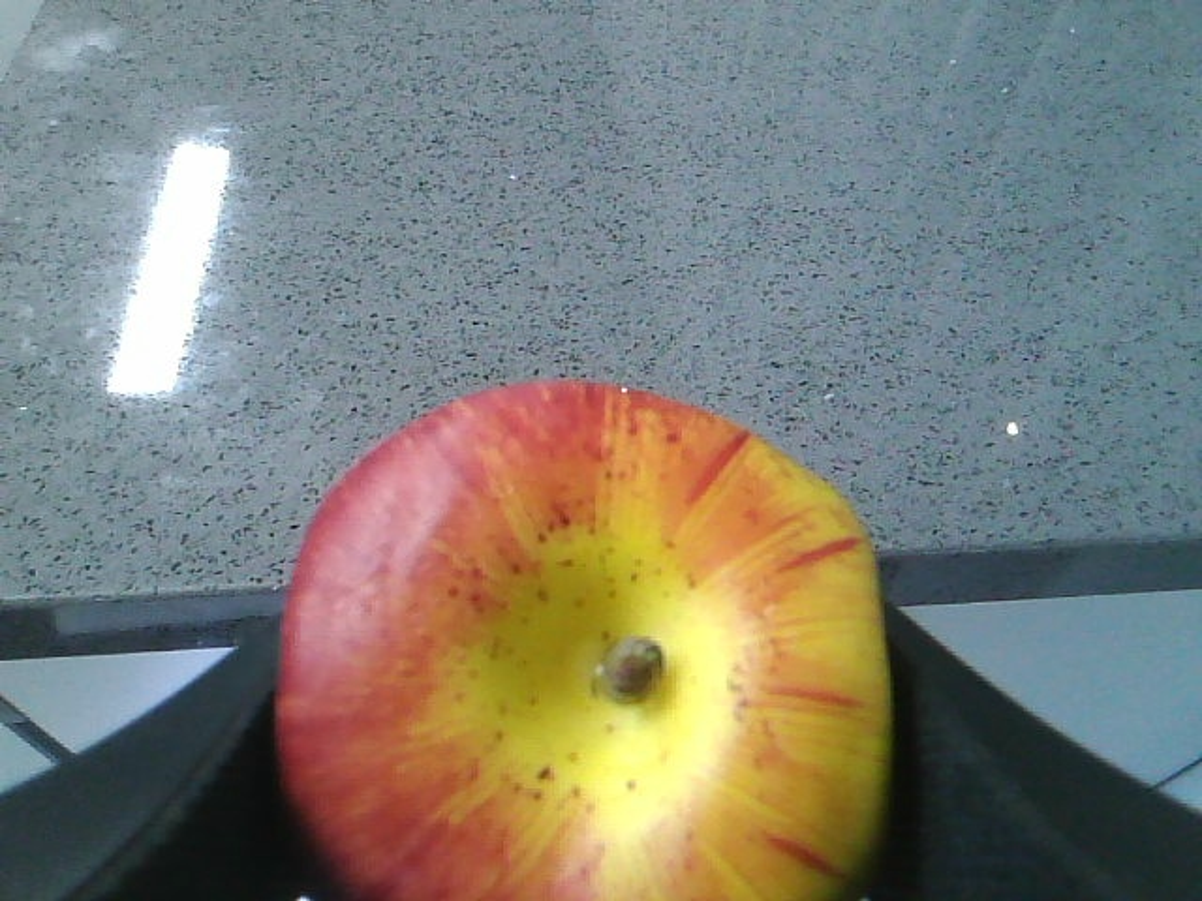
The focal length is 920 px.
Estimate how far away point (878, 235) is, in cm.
40.2
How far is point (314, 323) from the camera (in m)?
0.357
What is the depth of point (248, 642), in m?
0.096
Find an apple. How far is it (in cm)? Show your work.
Location: (586, 671)
Edges: (282, 641), (883, 641)
Size in the image = 883 - 282 = 601 px
Physical size ≈ 5.7 cm
Distance from the camera = focal length * physical size / size in the image = 920 * 5.7 / 601 = 8.7 cm
